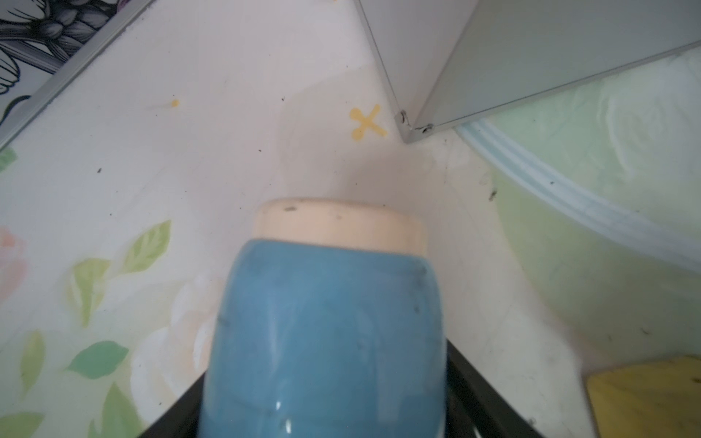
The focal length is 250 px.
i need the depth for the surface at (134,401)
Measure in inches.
Depth: 4.8 inches.
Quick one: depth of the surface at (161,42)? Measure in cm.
The surface at (161,42) sits about 15.5 centimetres away.
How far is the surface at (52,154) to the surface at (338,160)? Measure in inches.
Close to 6.5 inches.
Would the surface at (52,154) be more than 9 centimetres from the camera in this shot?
Yes
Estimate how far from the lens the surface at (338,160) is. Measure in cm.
Roughly 14.1 centimetres.
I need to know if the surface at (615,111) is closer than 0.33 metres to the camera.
Yes
